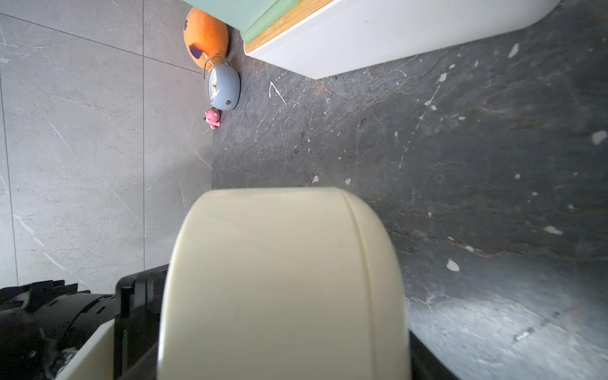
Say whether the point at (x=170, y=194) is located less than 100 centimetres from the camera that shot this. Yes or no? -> yes
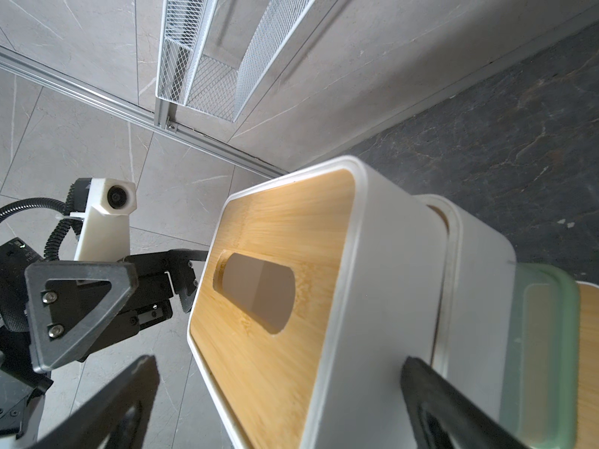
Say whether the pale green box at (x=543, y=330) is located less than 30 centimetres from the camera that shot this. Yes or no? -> yes
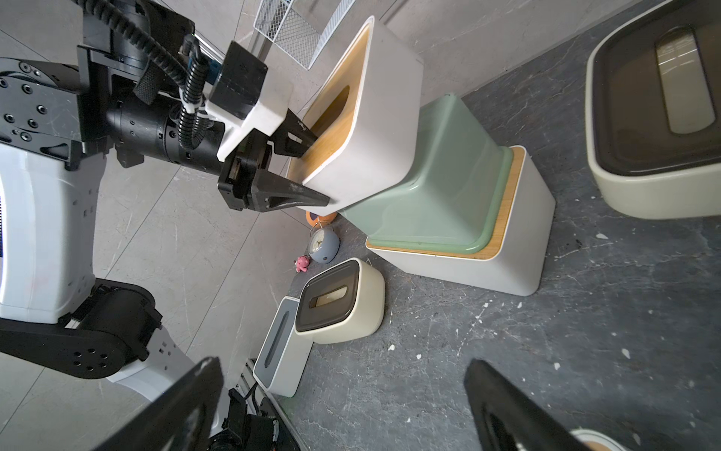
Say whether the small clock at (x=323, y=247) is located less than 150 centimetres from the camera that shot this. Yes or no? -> yes
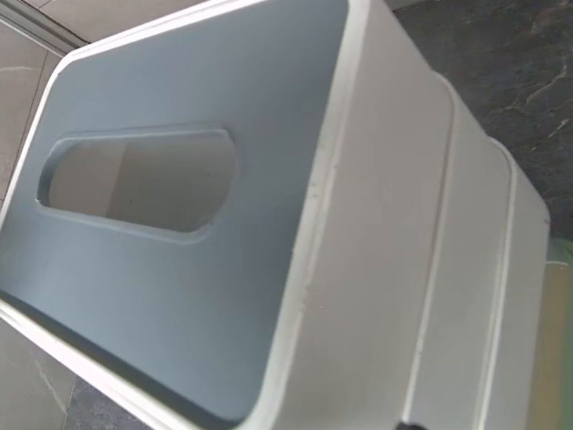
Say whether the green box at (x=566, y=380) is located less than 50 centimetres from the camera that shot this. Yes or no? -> yes
